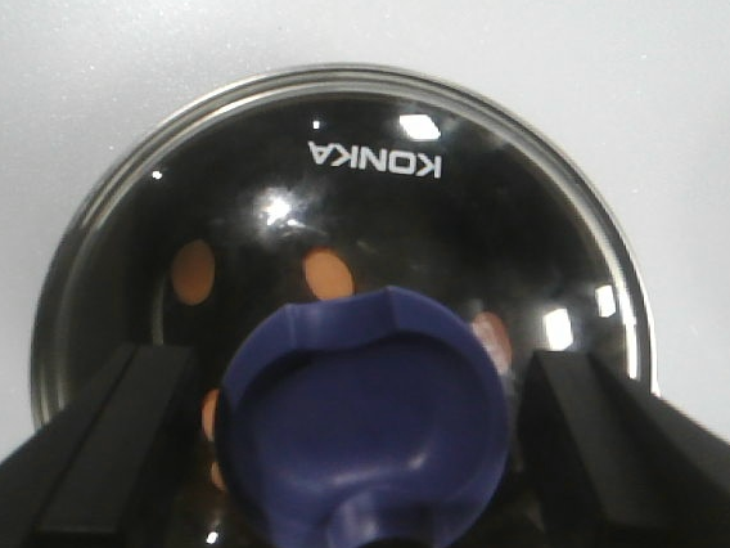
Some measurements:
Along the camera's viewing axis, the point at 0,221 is 24.8 centimetres out.
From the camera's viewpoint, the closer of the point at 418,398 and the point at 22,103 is the point at 418,398.
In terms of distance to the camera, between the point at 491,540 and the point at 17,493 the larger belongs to the point at 491,540.
